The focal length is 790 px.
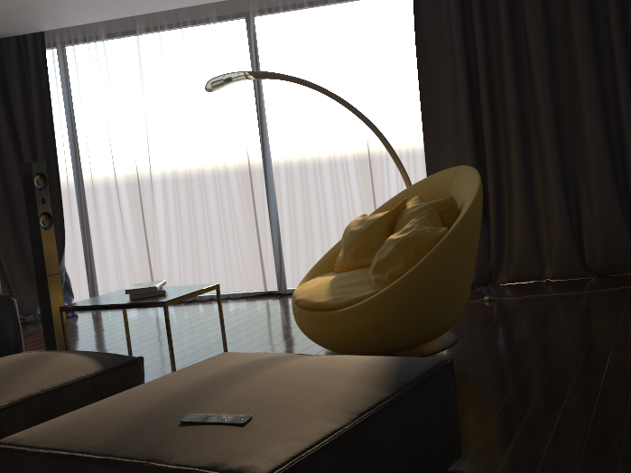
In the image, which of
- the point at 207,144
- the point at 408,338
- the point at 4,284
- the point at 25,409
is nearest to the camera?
the point at 25,409

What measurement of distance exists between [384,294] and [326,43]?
3.40m

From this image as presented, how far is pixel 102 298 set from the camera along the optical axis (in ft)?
13.4

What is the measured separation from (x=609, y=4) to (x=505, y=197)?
5.37 feet

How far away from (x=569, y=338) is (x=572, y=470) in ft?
5.85

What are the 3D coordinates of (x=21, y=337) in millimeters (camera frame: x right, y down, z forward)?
(-1354, 463, 3902)

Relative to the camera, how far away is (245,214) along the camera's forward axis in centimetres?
716

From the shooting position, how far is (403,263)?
412 cm

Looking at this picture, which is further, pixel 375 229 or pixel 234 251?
pixel 234 251

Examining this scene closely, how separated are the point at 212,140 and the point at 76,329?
1.94 m

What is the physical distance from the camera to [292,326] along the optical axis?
18.6ft

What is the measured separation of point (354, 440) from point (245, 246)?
5043mm

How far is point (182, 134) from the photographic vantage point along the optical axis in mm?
7274

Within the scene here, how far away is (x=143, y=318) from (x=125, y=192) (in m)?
1.30

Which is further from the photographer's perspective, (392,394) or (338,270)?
(338,270)

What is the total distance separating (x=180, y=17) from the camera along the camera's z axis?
709 cm

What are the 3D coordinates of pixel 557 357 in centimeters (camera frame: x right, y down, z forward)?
(123, 61, 395)

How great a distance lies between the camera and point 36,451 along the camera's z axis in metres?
2.37

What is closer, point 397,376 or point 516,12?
point 397,376

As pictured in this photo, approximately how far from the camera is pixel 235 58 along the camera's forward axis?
6.99 metres

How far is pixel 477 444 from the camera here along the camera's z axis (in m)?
2.94

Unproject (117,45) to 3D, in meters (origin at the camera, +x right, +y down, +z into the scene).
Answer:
(-1.77, -1.73, 7.36)

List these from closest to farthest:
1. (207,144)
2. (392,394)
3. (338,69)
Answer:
1. (392,394)
2. (338,69)
3. (207,144)
